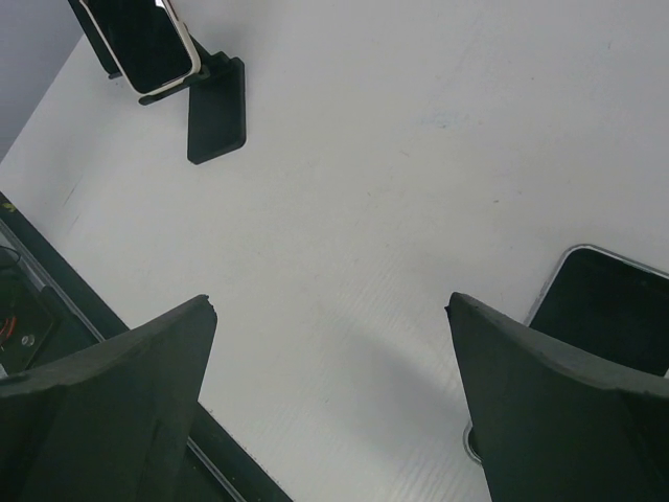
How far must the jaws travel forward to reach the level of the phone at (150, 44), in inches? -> 11.4 inches.
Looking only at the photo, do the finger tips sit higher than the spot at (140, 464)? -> Yes.
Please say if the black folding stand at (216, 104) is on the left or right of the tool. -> Left.
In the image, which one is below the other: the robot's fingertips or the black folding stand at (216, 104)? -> The robot's fingertips.
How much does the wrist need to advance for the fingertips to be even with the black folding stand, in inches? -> 12.5 inches.
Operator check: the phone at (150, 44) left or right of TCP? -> Left.
